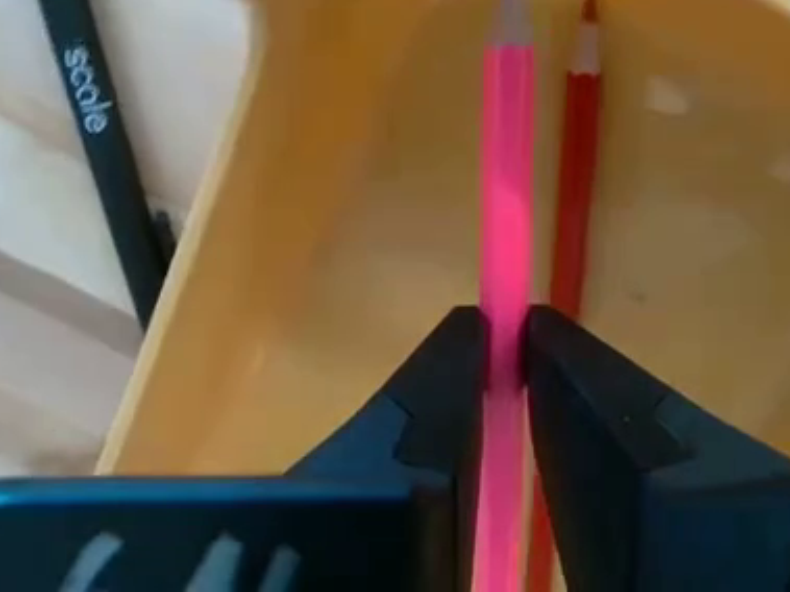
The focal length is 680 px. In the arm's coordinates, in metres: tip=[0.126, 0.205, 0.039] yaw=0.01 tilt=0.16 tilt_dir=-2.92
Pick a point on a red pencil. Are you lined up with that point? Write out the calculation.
Red pencil: at (574, 155)
Where the gripper would land: (527, 216)
Offset right in the image ~ 0.009 m
Offset up in the image ~ 0.015 m
Image right, in the arm's axes = (cos(yaw), sin(yaw)) = (cos(0.01), sin(0.01)) = (1.000, 0.010)
Image up, in the arm's axes = (-sin(yaw), cos(yaw)) = (-0.010, 1.000)
Move = offset right * image right + offset up * image up = 0.009 * (1.000, 0.010) + 0.015 * (-0.010, 1.000) = (0.009, 0.015) m
Target = tip + move = (0.126, 0.205) + (0.009, 0.015) = (0.135, 0.220) m
Length of the move = sqrt(0.009**2 + 0.015**2) = 0.017 m
Lined up (within 0.02 m)? 0.017 < 0.02, so yes
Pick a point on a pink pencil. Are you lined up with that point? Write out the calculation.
Pink pencil: at (507, 155)
Where the gripper would land: (527, 216)
Offset right in the image ~ -0.001 m
Offset up in the image ~ 0.031 m
Image right, in the arm's axes = (cos(yaw), sin(yaw)) = (cos(0.01), sin(0.01)) = (1.000, 0.010)
Image up, in the arm's axes = (-sin(yaw), cos(yaw)) = (-0.010, 1.000)
Move = offset right * image right + offset up * image up = -0.001 * (1.000, 0.010) + 0.031 * (-0.010, 1.000) = (-0.001, 0.031) m
Target = tip + move = (0.126, 0.205) + (-0.001, 0.031) = (0.125, 0.236) m
Length of the move = sqrt((-0.001)**2 + 0.031**2) = 0.031 m
Lined up (within 0.02 m)? 0.031 >= 0.02, so no
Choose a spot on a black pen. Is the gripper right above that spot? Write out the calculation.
Black pen: at (82, 74)
Where the gripper would land: (527, 216)
Offset right in the image ~ -0.098 m
Offset up in the image ~ 0.031 m
Image right, in the arm's axes = (cos(yaw), sin(yaw)) = (cos(0.01), sin(0.01)) = (1.000, 0.010)
Image up, in the arm's axes = (-sin(yaw), cos(yaw)) = (-0.010, 1.000)
Move = offset right * image right + offset up * image up = -0.098 * (1.000, 0.010) + 0.031 * (-0.010, 1.000) = (-0.098, 0.030) m
Target = tip + move = (0.126, 0.205) + (-0.098, 0.030) = (0.028, 0.235) m
Length of the move = sqrt((-0.098)**2 + 0.030**2) = 0.102 m
Lined up (within 0.02 m)? 0.102 >= 0.02, so no
